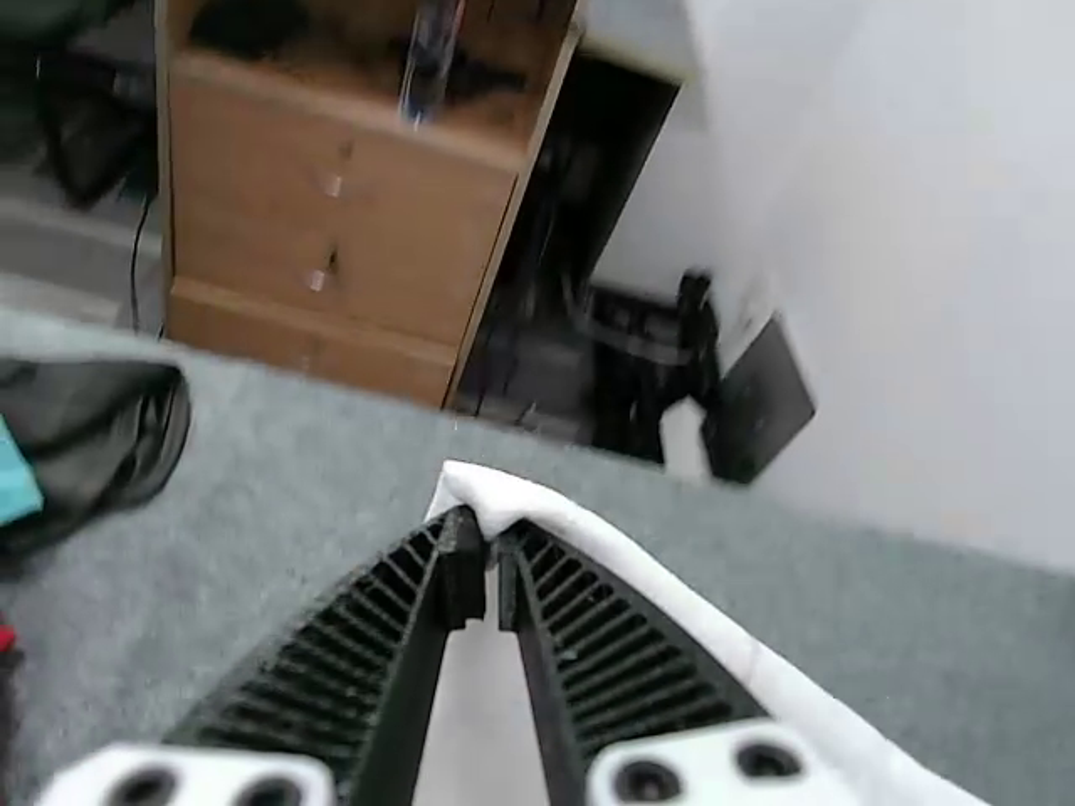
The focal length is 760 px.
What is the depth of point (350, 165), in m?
1.086
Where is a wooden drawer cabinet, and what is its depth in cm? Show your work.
Pixel: (318, 220)
Opposite edges: (165, 204), (518, 204)
Size in pixels = 518 - 165 = 353 px
True size ≈ 52.6 cm
Distance from the camera = focal length * true size / size in pixels = 760 * 52.6 / 353 = 113.2 cm
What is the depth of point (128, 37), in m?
1.500
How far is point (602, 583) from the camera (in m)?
0.107
